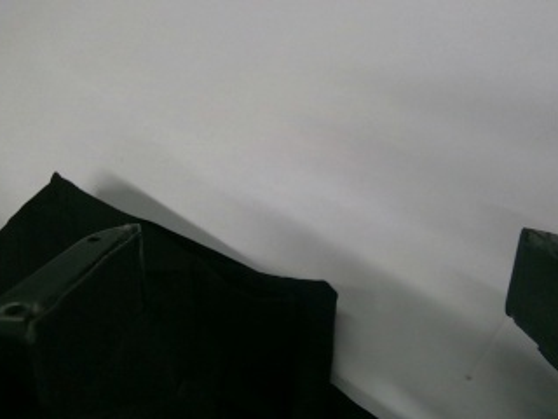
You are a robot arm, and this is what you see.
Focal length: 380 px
[request] Which is at less depth: the point at x=455, y=46 or the point at x=541, y=105?
a: the point at x=455, y=46
b: the point at x=541, y=105
[reply] b: the point at x=541, y=105
[request] Which is further off, the point at x=53, y=72 or the black cloth @ x=180, y=322?
a: the point at x=53, y=72
b: the black cloth @ x=180, y=322
[reply] a: the point at x=53, y=72
[request] Tell me the distance between the camera and the bare white table @ x=354, y=131.
a: 18.3 inches
b: 6.0 inches
c: 10.5 inches
[reply] b: 6.0 inches
[request] Tell me the distance between the camera and the point at x=119, y=198.
a: 1.0 inches
b: 4.0 inches
c: 7.8 inches
d: 2.0 inches
[reply] c: 7.8 inches
